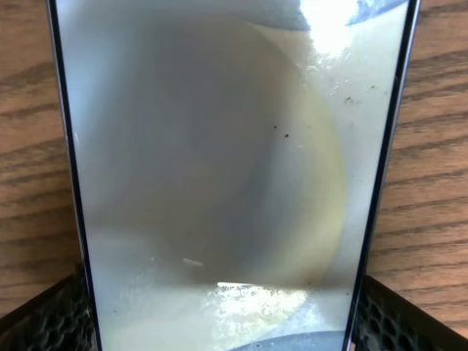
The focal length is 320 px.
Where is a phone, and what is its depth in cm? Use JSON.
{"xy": [231, 96], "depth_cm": 7.2}
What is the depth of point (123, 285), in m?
0.088
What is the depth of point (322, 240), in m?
0.084
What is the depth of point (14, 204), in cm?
8.9
